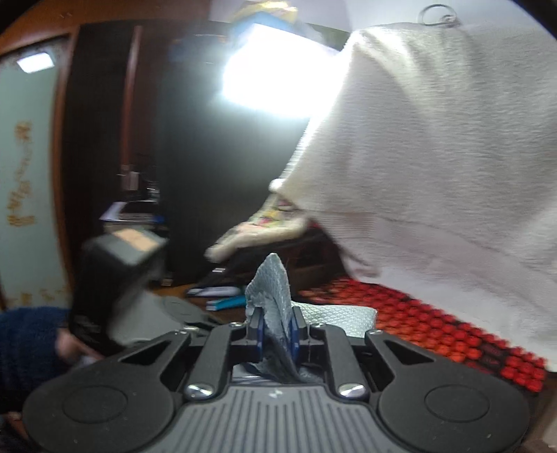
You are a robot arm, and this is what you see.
### quick q: the surface at <390, 46> farther from cam than the surface at <202, 60>?
[A] Yes
[B] No
[B]

### Measure how much further back the surface at <315, 81> is relative to the surface at <456, 96>.
[A] 9 inches
[B] 4 inches
[A]

### Estimate the distance from the camera to the surface at <459, 226>.
[A] 6 inches
[B] 9 inches
[B]

### dist the surface at <202, 60> to the surface at <390, 46>?
[A] 11 inches
[B] 29 inches
[C] 18 inches
[A]

